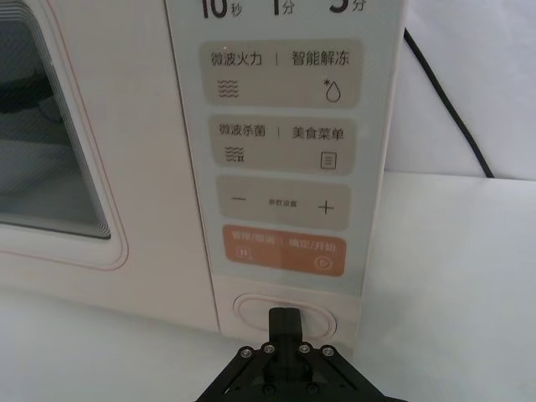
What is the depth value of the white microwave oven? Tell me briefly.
Somewhere near 5.6 in.
